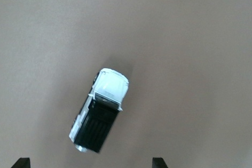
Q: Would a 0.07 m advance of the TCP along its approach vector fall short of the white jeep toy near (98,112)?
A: yes
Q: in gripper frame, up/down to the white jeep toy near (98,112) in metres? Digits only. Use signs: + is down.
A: -0.010
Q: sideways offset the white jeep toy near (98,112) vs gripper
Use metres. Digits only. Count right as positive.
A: 0.001
